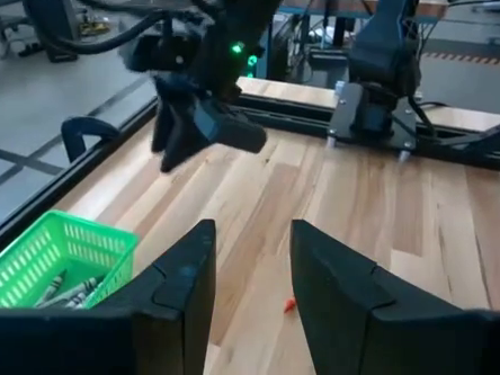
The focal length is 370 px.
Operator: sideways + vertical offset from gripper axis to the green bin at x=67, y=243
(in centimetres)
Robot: left: 17.8 cm, then down: 14.7 cm
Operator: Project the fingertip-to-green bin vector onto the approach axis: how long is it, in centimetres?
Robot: 24.5 cm
